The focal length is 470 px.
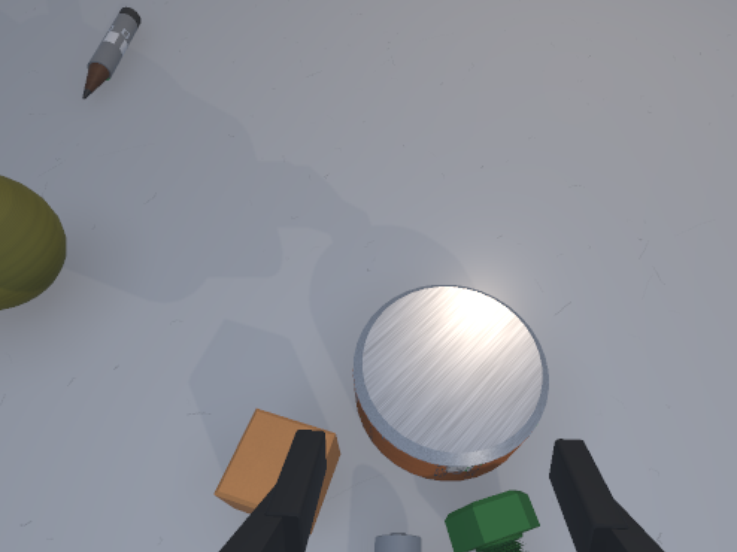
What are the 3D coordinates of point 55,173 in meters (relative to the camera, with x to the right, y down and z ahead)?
(-0.195, -0.063, 0.316)

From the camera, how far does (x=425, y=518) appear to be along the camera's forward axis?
7.58 inches

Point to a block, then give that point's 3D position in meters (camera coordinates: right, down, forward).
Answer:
(267, 460), at (-0.037, 0.069, 0.176)

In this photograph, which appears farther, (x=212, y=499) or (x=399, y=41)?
(x=399, y=41)

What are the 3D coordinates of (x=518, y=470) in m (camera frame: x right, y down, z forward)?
(0.068, 0.088, 0.202)

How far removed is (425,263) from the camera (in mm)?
271

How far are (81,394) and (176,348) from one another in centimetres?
4.5

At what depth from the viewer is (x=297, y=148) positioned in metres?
0.329

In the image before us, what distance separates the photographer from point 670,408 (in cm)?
21.7

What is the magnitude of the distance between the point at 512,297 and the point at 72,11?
44.3cm

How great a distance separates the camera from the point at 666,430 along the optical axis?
0.210 meters

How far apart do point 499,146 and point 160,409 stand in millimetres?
265

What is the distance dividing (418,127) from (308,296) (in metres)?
0.160

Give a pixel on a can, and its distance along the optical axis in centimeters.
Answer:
[448, 382], 19.1 centimeters

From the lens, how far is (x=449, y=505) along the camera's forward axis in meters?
0.195

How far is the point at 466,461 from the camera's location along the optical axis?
175 millimetres

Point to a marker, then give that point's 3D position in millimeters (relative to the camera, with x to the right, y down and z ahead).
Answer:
(111,49), at (-189, -167, 373)

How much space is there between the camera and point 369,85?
37.1 cm
